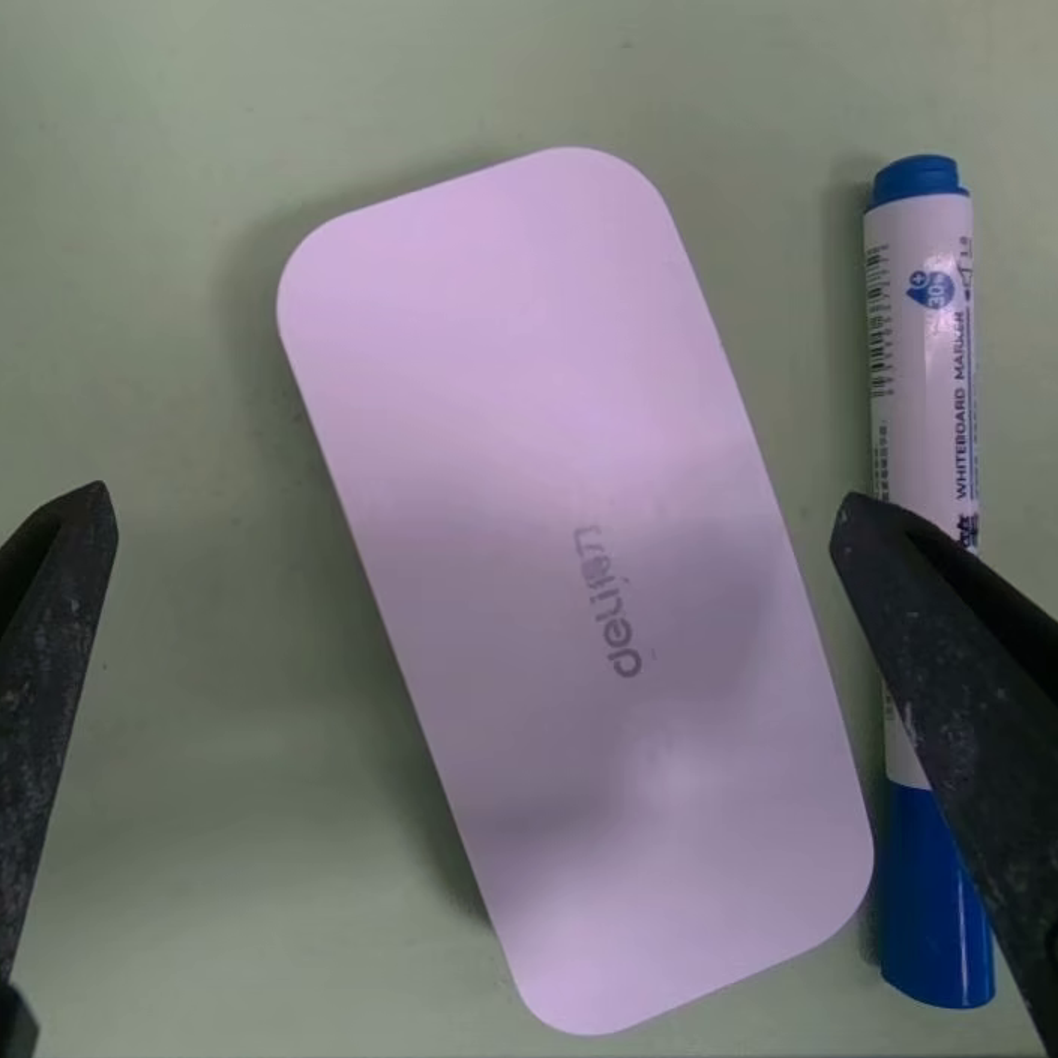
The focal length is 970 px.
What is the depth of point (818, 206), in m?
0.173
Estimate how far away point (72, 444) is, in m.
0.160
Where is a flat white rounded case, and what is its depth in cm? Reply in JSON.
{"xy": [580, 586], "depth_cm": 13.7}
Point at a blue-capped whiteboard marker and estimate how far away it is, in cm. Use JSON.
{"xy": [925, 450], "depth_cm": 16.1}
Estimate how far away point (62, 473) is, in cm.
16.0
